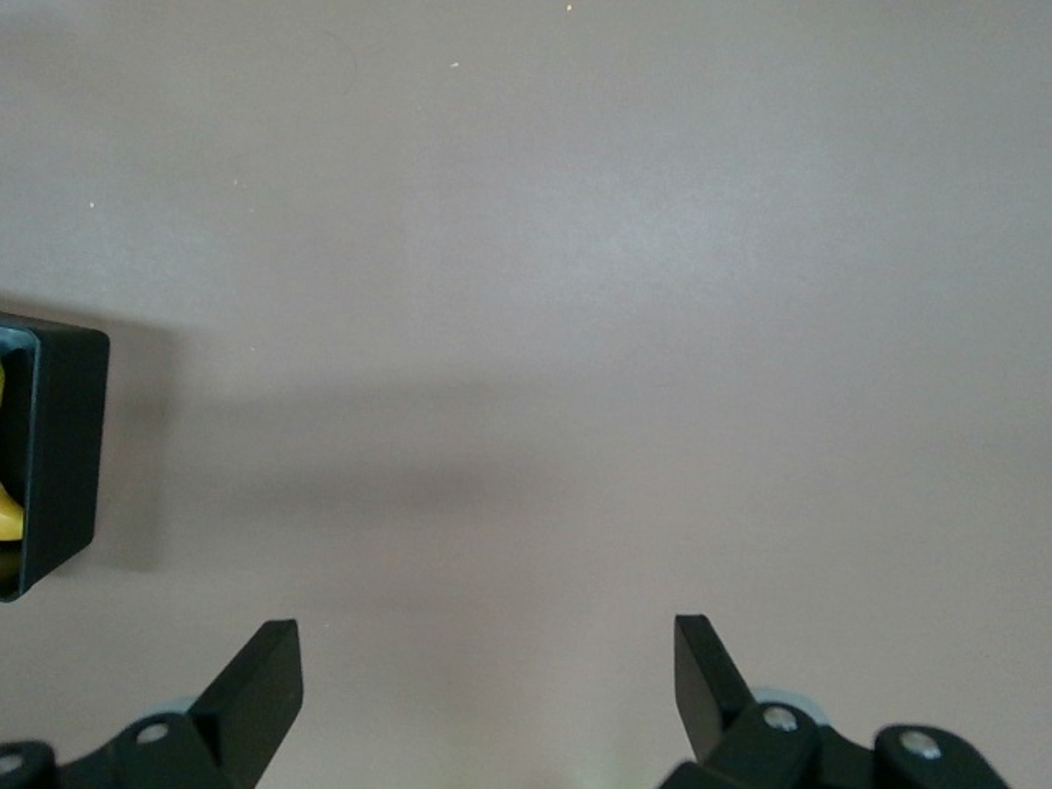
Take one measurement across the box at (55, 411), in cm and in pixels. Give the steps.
Real size ≈ 22.8 cm
Edge pixels: (55, 322), (55, 567)
Size in the image = 567 - 322 = 245 px
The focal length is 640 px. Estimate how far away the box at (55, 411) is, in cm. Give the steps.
Depth = focal length · real size / size in the image = 640 · 22.8 / 245 = 59.6 cm
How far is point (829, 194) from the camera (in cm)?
58.3
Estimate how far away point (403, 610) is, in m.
0.653
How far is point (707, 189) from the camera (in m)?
0.584
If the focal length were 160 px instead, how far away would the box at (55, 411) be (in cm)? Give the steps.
Depth = focal length · real size / size in the image = 160 · 22.8 / 245 = 14.9 cm
